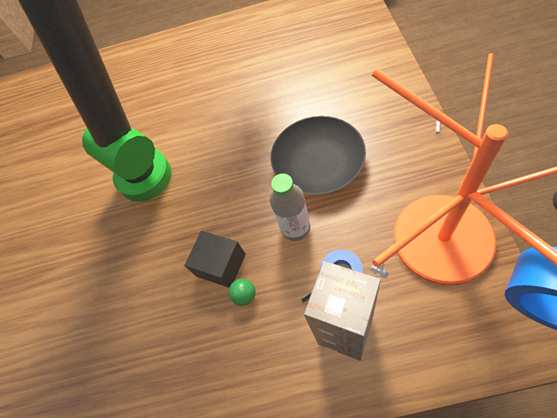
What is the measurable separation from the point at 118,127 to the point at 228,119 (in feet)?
0.829

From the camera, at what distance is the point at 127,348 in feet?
2.085

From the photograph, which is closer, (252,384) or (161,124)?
(252,384)

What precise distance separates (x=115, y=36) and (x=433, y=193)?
204.9cm

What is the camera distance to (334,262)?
62.8 cm

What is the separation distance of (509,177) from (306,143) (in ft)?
3.156

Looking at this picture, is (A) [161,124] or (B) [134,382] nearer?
(B) [134,382]

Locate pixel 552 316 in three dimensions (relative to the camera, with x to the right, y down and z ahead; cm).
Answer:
(31.2, 12.3, 44.6)

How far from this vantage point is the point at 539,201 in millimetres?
1306

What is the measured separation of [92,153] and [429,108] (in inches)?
21.61

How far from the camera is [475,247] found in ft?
1.979

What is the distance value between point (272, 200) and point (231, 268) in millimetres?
137

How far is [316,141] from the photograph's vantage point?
0.758 m

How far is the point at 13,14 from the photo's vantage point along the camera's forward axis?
2.101 metres

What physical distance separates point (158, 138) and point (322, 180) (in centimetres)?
37.1

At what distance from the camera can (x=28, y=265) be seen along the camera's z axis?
2.434 feet

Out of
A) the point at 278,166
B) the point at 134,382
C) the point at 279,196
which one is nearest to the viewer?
the point at 279,196

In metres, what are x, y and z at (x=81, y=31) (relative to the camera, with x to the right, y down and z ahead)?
(-0.261, -0.234, 0.518)

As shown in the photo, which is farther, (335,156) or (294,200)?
(335,156)

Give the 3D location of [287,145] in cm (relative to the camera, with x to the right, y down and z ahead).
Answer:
(1.7, -12.1, 75.1)

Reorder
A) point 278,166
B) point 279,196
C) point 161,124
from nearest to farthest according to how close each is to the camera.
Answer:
point 279,196 → point 278,166 → point 161,124

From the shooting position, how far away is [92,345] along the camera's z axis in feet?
2.124

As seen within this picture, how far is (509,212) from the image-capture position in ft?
4.285
